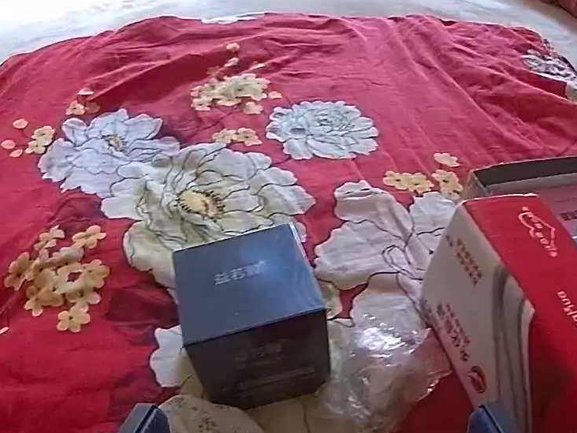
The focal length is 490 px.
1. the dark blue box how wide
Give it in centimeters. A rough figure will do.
7 cm.
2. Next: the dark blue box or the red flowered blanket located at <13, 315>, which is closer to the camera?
The dark blue box.
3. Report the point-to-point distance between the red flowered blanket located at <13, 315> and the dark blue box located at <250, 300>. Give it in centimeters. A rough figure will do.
20 cm.
